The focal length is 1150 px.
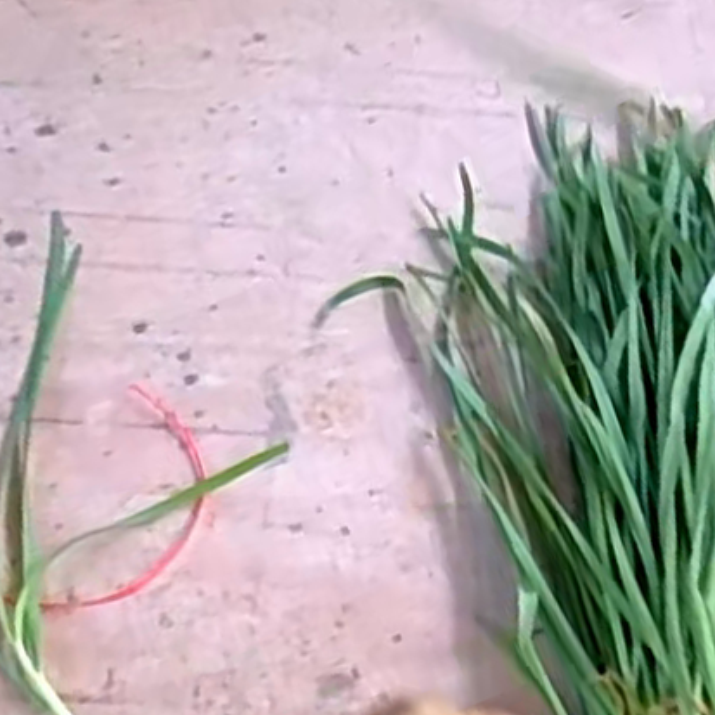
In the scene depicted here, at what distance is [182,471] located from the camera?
1.831ft

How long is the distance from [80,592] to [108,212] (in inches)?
9.77

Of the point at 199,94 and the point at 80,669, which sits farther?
the point at 199,94

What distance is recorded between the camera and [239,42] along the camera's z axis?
788 millimetres

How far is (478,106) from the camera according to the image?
744 mm

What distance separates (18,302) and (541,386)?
0.279 meters

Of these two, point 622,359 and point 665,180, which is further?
point 665,180

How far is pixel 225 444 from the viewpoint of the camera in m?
0.571

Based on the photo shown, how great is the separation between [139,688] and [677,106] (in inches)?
19.70

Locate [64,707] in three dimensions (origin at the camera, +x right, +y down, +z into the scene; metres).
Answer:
(-0.121, 0.145, 0.469)

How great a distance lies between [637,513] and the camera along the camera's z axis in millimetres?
485

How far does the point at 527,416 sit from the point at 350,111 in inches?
10.23

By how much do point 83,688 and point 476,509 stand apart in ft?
0.647

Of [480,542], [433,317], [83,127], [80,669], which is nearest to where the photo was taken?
[80,669]

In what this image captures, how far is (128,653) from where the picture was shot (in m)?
0.491

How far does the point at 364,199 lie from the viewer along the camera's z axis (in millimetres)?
688

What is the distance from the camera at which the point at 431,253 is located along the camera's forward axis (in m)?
0.654

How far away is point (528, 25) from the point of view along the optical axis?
0.795 meters

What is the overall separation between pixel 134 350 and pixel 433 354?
6.08 inches

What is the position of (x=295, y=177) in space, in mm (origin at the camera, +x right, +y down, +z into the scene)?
(-35, -103, 701)

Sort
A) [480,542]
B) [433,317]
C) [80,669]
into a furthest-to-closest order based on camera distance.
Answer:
[433,317]
[480,542]
[80,669]

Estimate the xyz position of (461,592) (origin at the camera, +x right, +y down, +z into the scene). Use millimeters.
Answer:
(48, 108, 517)

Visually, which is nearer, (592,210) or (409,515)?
(409,515)
